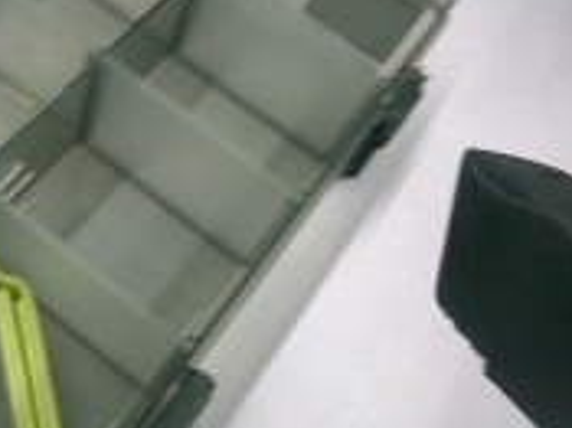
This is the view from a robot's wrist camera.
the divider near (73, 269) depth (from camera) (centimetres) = 15.4
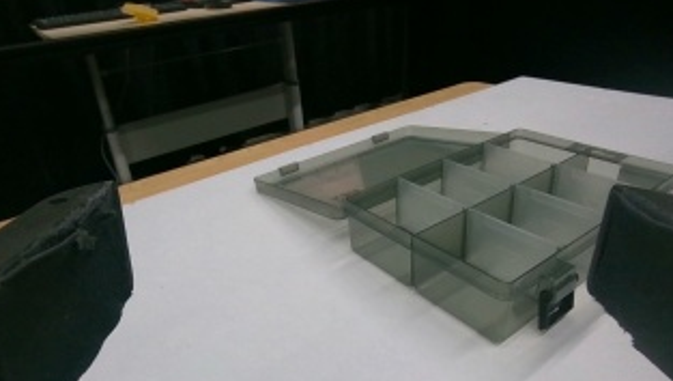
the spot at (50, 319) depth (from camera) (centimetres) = 6.4
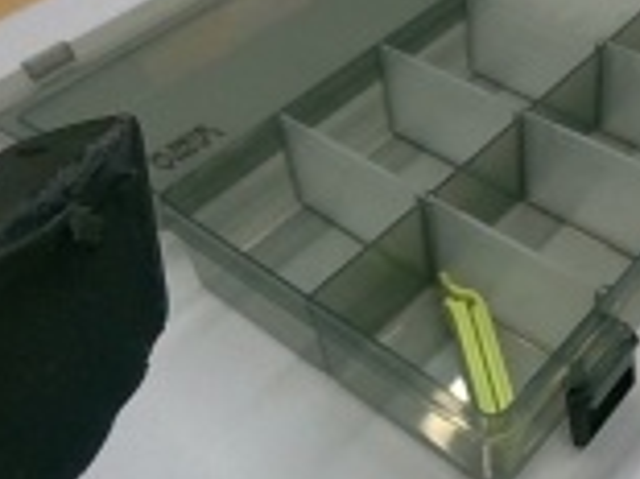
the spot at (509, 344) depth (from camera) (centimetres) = 27.1
